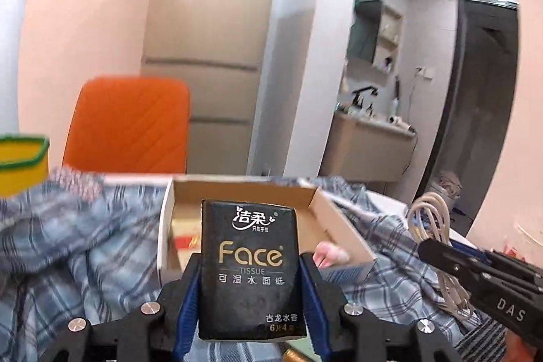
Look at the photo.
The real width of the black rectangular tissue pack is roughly 4.2 cm.
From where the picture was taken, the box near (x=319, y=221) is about 39.8 cm away.
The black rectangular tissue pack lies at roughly 9.8 cm from the camera.
